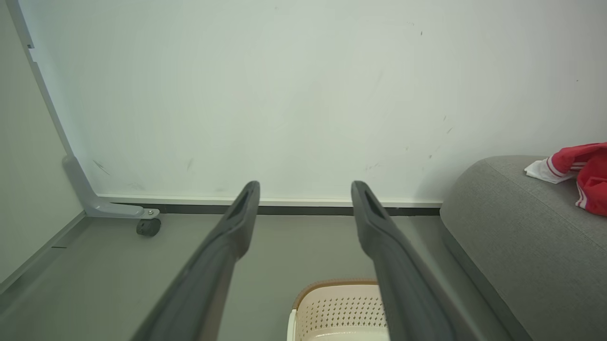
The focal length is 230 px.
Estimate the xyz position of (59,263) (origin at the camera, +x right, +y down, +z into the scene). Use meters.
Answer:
(-0.656, 0.219, 0.571)

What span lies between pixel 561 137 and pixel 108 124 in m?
1.424

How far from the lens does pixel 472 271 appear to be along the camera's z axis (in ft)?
1.977

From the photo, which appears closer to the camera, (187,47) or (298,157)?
(187,47)

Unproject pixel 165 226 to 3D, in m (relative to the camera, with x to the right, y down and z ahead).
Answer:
(-0.443, 0.144, 0.717)

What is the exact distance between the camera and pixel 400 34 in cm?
55.4

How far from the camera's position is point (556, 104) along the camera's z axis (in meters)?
0.681

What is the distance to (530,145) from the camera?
756 millimetres

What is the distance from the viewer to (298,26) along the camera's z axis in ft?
1.736

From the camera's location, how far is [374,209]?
0.346ft

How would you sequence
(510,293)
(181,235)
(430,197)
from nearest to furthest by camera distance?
(510,293) < (181,235) < (430,197)

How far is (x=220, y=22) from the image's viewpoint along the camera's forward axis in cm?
51.0

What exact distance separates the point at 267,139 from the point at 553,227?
0.680 metres

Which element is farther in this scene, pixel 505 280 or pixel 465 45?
pixel 465 45

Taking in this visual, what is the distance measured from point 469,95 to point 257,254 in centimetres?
77.0

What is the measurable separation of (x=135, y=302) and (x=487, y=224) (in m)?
0.869

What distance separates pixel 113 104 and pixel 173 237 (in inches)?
15.81

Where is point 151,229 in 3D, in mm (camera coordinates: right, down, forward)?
(-449, 142, 658)

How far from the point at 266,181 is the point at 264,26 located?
0.425 meters

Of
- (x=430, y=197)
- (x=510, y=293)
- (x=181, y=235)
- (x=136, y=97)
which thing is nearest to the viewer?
(x=510, y=293)

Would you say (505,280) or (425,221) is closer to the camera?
(505,280)

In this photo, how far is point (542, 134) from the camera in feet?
2.416

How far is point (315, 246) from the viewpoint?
2.369 feet
